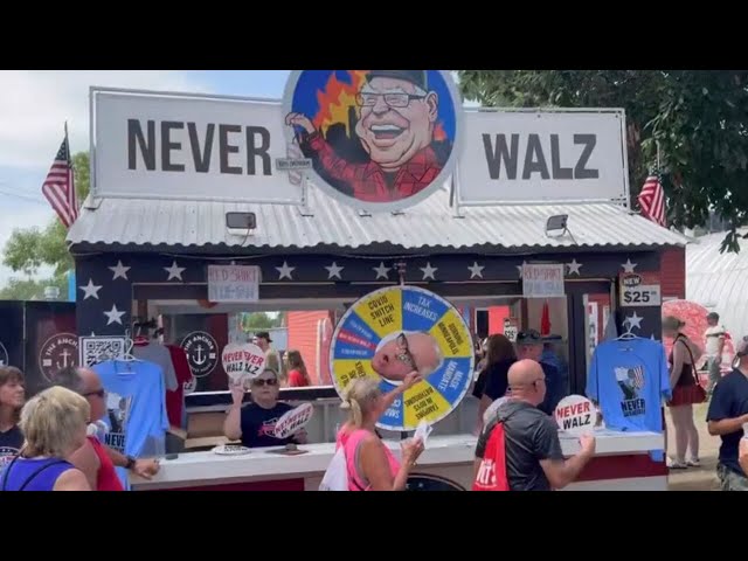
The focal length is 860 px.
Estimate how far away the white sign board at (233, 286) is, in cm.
656.6
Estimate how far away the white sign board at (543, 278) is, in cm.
714.1
